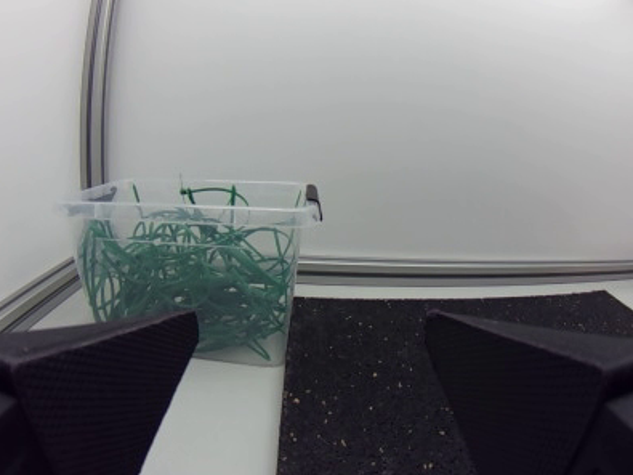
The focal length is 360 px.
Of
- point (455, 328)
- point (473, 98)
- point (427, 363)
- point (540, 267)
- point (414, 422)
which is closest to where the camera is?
point (455, 328)

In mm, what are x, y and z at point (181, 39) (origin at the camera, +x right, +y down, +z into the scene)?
(-233, -342, 532)

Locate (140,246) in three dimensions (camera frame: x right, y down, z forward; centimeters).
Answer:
(-17.0, 1.0, 32.3)

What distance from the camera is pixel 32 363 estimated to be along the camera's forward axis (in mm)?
45

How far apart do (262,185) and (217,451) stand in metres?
0.333

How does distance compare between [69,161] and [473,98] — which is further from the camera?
[473,98]

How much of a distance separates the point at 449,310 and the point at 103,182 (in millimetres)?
617

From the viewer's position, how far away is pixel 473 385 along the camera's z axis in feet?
0.287

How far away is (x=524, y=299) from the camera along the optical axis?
0.529 metres

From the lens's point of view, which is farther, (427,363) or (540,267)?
(540,267)

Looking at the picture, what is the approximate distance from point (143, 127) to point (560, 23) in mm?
848

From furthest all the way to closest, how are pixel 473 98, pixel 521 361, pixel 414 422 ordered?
1. pixel 473 98
2. pixel 414 422
3. pixel 521 361

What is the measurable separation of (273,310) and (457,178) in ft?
1.427

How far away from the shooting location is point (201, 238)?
0.317m

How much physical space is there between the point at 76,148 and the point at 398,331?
0.591m

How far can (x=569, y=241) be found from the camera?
0.659 m

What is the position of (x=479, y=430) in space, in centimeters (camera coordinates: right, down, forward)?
(4.4, 5.2, 8.1)

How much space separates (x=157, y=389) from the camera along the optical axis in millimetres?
88

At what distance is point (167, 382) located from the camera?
0.304ft

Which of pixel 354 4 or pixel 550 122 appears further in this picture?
pixel 550 122

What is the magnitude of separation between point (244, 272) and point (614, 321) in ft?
1.853

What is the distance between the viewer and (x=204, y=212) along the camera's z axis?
0.302 meters

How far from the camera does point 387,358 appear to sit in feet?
1.238
